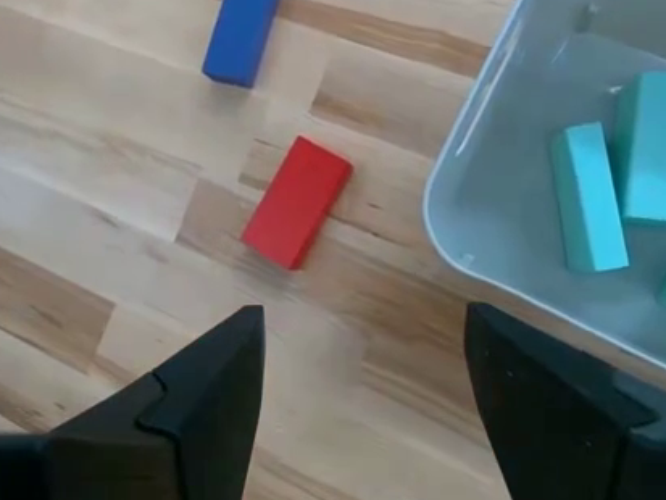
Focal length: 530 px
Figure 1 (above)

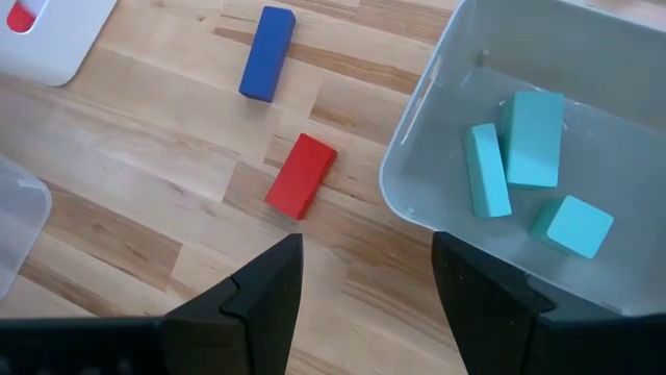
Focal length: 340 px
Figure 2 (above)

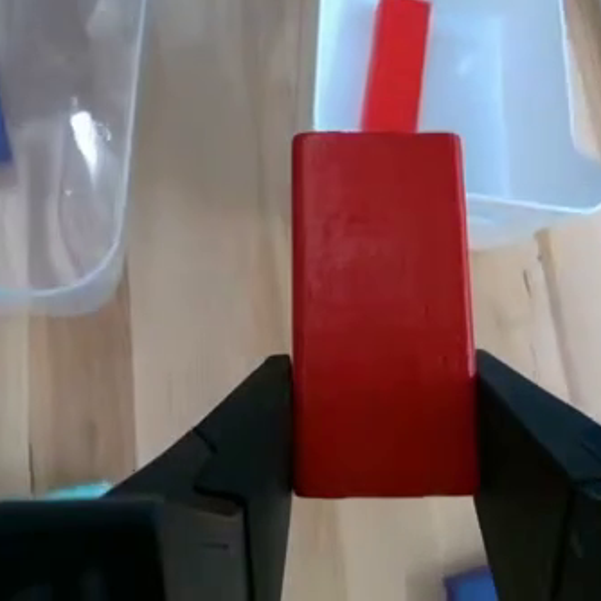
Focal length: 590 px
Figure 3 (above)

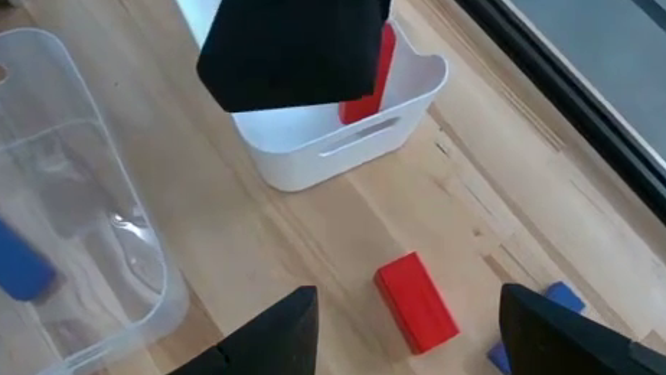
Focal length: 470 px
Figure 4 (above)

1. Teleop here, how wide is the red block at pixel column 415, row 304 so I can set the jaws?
0.034 m
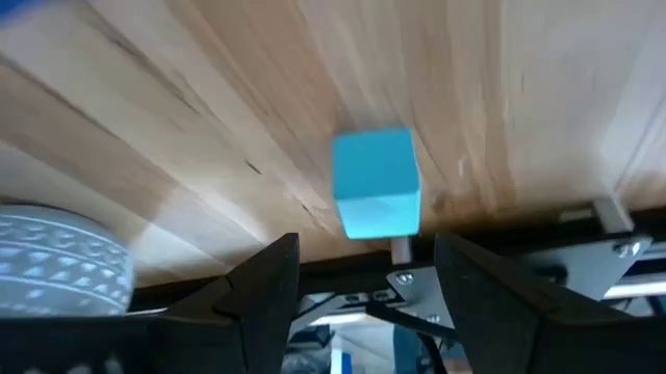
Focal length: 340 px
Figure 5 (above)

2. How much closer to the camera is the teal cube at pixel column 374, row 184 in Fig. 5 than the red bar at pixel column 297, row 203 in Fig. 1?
0.146 m
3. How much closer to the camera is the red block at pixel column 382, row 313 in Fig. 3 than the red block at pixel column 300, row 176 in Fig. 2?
0.163 m
